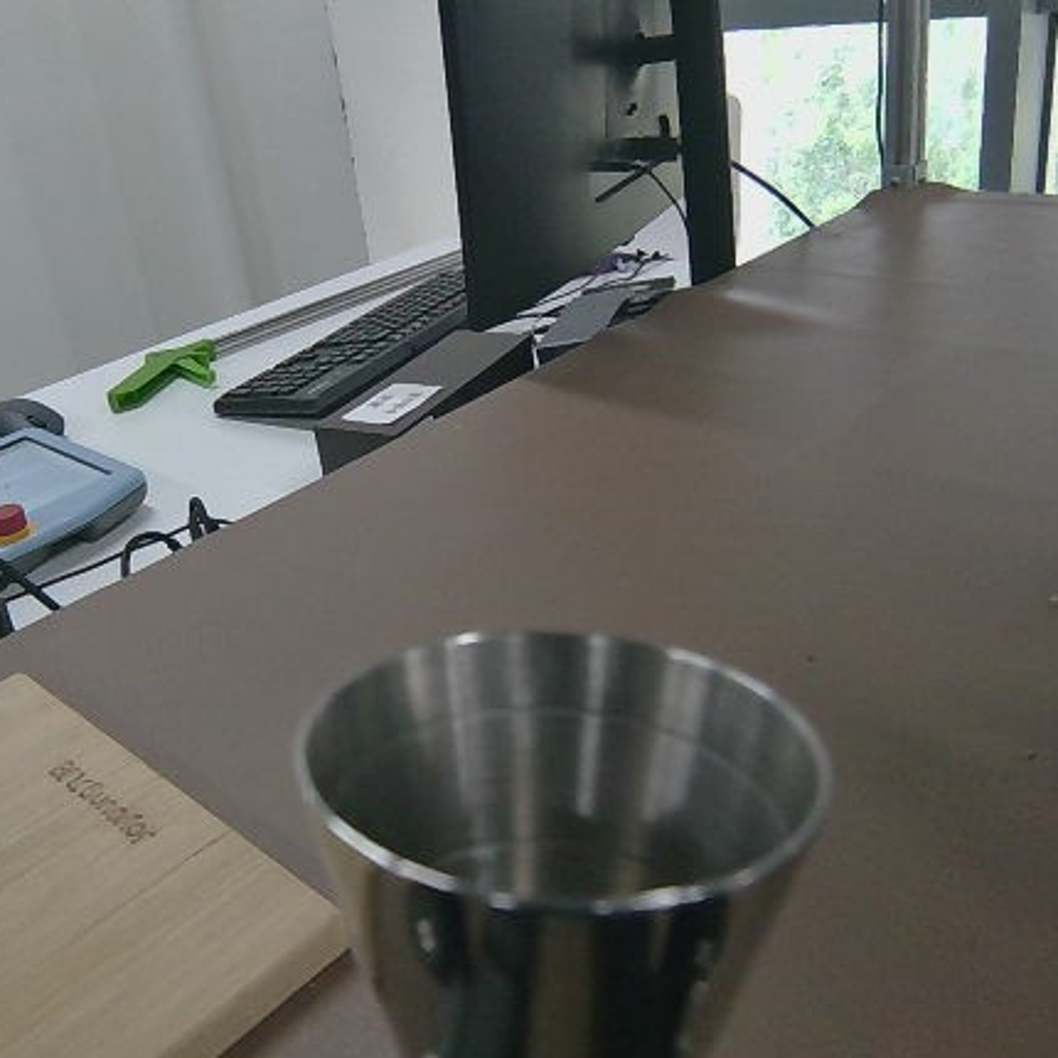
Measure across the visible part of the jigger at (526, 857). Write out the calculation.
Physical size ~ 8.7 cm
Edges: (326, 857), (798, 857)
Size in pixels = 798 - 326 = 472 px
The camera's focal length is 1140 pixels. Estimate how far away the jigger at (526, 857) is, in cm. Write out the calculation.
Distance = focal length * physical size / size in pixels = 1140 * 8.7 / 472 = 21.0 cm
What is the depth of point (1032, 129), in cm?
233.8
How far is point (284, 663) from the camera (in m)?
0.541
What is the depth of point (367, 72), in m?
2.221
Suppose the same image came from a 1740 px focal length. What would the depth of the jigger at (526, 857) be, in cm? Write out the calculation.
Distance = focal length * physical size / size in pixels = 1740 * 8.7 / 472 = 32.1 cm
